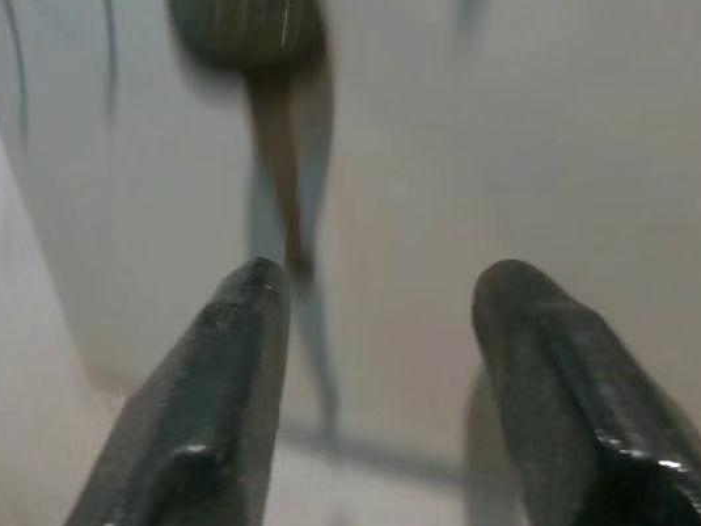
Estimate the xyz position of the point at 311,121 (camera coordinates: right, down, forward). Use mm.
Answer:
(-10, -35, 132)

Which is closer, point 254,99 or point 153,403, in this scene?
point 153,403

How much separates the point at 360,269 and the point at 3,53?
0.601 feet

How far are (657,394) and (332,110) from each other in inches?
3.64

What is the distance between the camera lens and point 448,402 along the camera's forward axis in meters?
0.14

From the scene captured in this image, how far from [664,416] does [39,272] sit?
0.28m

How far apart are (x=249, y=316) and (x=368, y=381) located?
8.6 cm

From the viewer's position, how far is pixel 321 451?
18.4 cm

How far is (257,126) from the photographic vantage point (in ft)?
0.47

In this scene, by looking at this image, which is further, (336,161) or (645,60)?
(336,161)

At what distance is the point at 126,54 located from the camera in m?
0.17

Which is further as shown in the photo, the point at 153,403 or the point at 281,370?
the point at 281,370

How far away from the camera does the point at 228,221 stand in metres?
0.16

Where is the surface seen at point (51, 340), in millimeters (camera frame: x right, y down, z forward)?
(-160, 41, 282)

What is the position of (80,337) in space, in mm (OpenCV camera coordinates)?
(-133, 37, 259)

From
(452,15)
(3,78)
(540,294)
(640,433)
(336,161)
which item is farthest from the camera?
(3,78)

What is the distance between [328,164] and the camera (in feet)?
0.44

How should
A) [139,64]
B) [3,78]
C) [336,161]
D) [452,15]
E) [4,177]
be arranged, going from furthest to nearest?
[4,177], [3,78], [139,64], [336,161], [452,15]

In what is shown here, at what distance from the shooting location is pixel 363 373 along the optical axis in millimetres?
154

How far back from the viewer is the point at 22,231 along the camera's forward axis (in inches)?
10.17

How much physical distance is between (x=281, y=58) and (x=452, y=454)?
0.11m

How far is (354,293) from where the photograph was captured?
5.67 inches

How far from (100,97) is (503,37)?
14.2 cm
